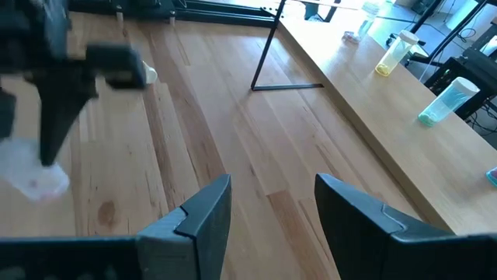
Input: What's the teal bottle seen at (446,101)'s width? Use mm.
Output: 26 mm.
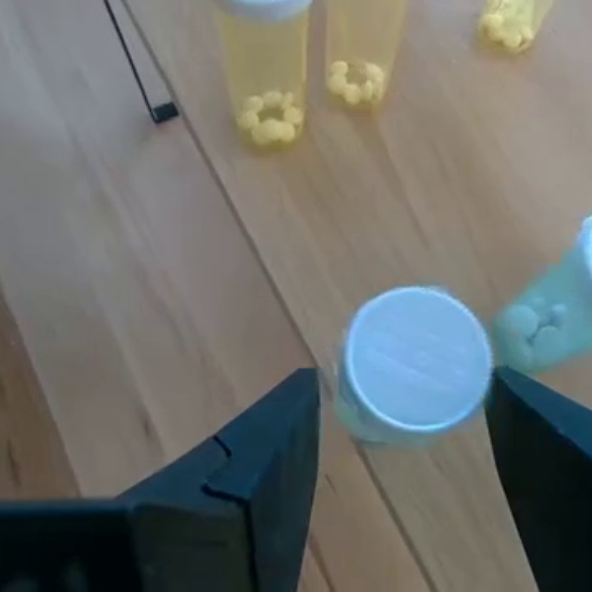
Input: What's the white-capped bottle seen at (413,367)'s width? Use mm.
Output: 26 mm.
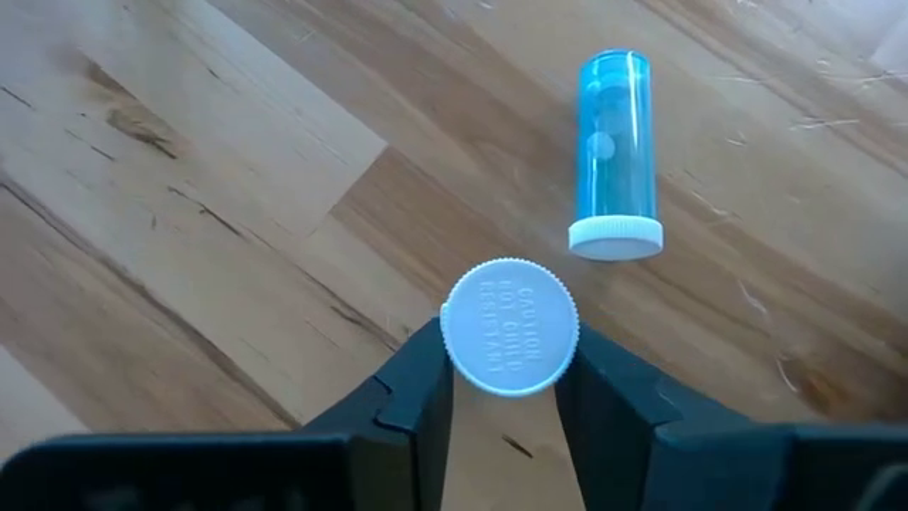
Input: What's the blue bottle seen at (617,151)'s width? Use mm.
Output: 23 mm.
